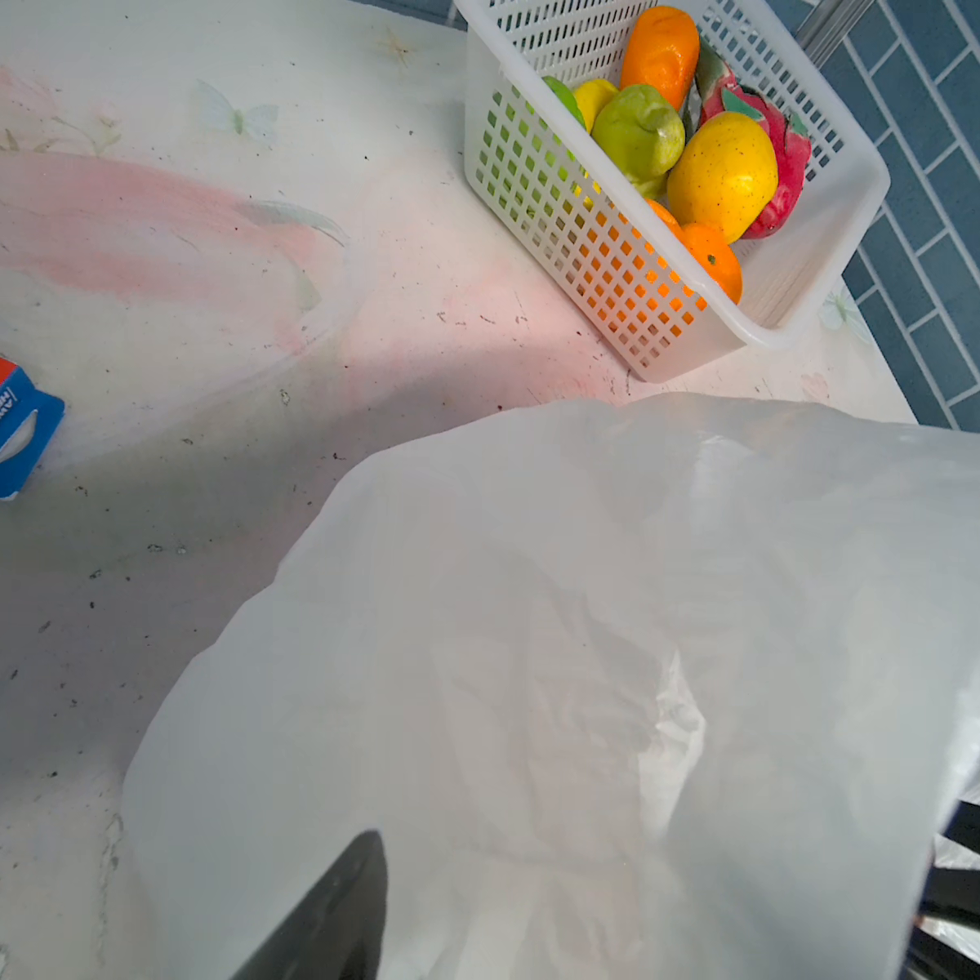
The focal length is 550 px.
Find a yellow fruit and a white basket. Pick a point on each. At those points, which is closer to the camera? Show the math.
Yellow fruit: at (725, 171), depth ~ 37.2 cm
White basket: at (540, 171), depth ~ 32.0 cm
Depths: 32.0 < 37.2
Closer: white basket
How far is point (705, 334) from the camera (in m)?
0.320
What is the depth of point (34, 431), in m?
0.217
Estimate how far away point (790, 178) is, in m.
0.438
